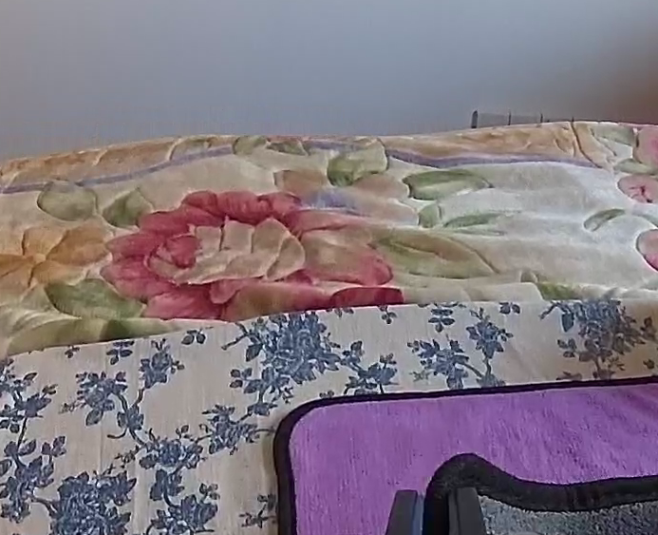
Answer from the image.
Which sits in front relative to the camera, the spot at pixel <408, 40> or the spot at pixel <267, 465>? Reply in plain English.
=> Of the spot at pixel <408, 40> and the spot at pixel <267, 465>, the camera is closer to the spot at pixel <267, 465>.
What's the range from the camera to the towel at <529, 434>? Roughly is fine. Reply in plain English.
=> The towel at <529, 434> is at a depth of 39 centimeters.
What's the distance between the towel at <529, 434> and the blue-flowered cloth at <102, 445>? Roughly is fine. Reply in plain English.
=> Measured in 3D, the distance from the towel at <529, 434> to the blue-flowered cloth at <102, 445> is 25 centimeters.
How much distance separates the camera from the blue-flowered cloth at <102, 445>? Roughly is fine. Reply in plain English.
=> Measured from the camera, the blue-flowered cloth at <102, 445> is 39 centimeters away.
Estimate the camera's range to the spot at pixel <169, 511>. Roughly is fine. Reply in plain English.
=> Relative to the camera, the spot at pixel <169, 511> sits at a depth of 34 centimeters.
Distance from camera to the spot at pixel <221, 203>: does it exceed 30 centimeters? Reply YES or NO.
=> YES
